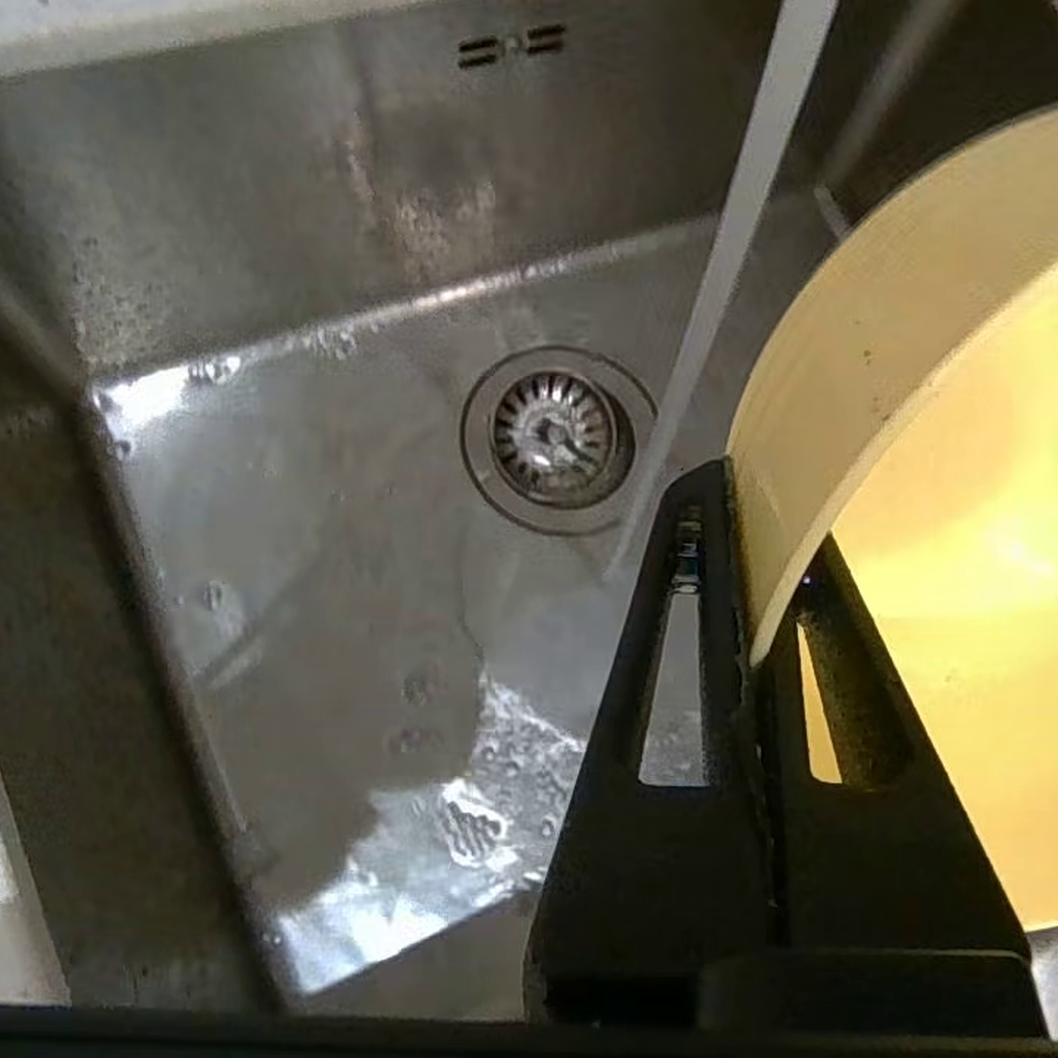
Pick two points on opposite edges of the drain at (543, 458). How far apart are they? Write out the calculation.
True size ≈ 11.3 cm
Endpoints: (521, 523), (581, 349)
Size in the image = √((581 - 521)² + (523 - 349)²) = 184 px
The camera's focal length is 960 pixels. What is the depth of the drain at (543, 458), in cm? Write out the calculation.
Depth = focal length × true size / size in the image = 960 × 11.3 / 184 = 59.0 cm
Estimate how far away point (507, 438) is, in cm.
55.1
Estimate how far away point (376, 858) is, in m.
0.475
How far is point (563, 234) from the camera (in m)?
0.563
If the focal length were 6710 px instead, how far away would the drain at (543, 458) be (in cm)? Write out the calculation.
Depth = focal length × true size / size in the image = 6710 × 11.3 / 184 = 412.1 cm
